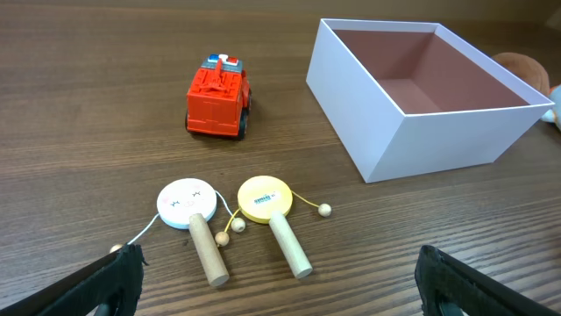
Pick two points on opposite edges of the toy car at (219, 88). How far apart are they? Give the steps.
Actual size ≈ 8.3 cm
Edge pixels: (213, 133), (225, 55)
Size in pixels = √((225 − 213)² + (133 − 55)²) = 79 px
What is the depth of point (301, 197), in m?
0.275
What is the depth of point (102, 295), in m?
0.074
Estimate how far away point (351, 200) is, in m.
0.284
